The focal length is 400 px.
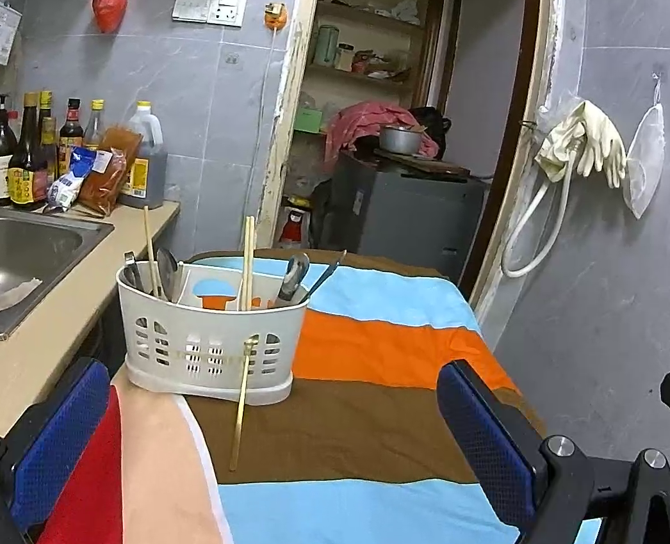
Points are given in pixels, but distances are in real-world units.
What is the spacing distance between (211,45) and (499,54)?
126.8cm

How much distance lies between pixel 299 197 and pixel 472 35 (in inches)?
51.87

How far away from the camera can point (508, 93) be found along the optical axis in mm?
1376

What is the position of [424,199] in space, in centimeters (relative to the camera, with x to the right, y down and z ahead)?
(34.4, -26.8, 145.0)

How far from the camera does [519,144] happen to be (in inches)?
42.03

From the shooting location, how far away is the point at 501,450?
0.08 meters

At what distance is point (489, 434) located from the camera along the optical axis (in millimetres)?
83

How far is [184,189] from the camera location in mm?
933

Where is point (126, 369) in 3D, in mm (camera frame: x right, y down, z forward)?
(-231, 115, 392)

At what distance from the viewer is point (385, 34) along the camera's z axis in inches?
80.86

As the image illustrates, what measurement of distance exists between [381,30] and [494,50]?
0.85 metres

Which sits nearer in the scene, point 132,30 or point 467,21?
point 132,30

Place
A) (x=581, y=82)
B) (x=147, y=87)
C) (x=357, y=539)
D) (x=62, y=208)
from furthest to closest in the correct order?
(x=581, y=82), (x=147, y=87), (x=62, y=208), (x=357, y=539)

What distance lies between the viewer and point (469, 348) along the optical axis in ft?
2.04

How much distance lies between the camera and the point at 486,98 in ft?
5.11

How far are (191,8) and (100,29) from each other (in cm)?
22.6

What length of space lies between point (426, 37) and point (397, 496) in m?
2.31

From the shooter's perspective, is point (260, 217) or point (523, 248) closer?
point (260, 217)

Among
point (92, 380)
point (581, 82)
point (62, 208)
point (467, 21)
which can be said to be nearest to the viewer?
point (92, 380)

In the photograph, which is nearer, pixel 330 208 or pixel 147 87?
pixel 147 87

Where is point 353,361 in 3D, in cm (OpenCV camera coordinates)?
(2.6, 11.9, 51.5)

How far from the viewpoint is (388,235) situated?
1474 mm

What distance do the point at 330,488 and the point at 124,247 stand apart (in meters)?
0.56
